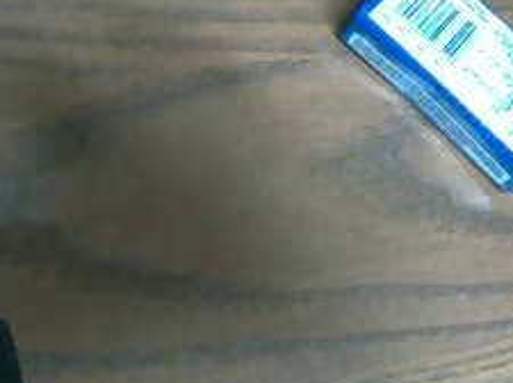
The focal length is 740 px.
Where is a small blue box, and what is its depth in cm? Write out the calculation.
Position in the image: (429, 37)
Opposite edges: (429, 115), (509, 30)
Size in the image = sqrt((509 - 429)^2 + (115 - 30)^2) = 117 px
Actual size ≈ 3.8 cm
Distance = focal length * actual size / size in the image = 740 * 3.8 / 117 = 24.0 cm
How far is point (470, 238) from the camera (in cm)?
23.4
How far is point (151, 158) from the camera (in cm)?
20.8
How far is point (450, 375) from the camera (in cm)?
21.5
